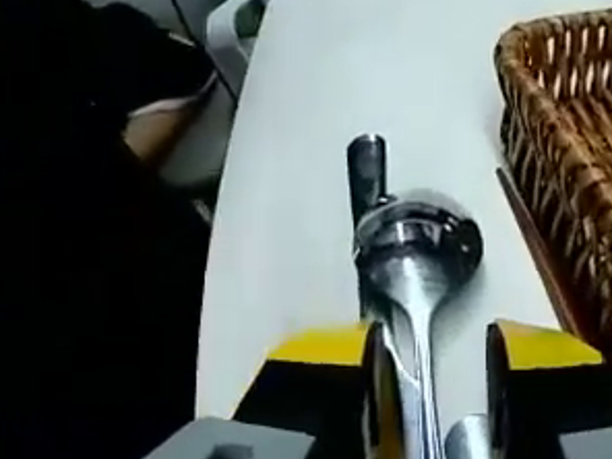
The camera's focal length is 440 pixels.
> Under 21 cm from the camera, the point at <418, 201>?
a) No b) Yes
b)
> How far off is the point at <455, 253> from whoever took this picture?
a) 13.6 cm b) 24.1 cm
a)
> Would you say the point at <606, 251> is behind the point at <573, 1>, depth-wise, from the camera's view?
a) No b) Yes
a)
